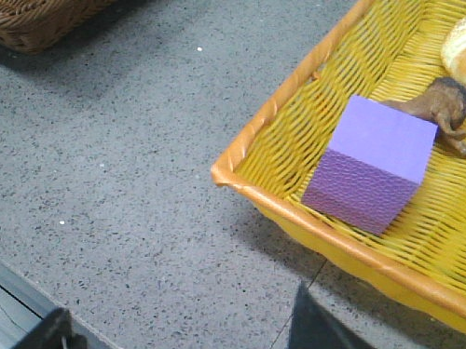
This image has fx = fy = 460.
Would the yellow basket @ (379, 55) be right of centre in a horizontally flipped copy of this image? no
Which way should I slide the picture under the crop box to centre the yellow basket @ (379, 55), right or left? left
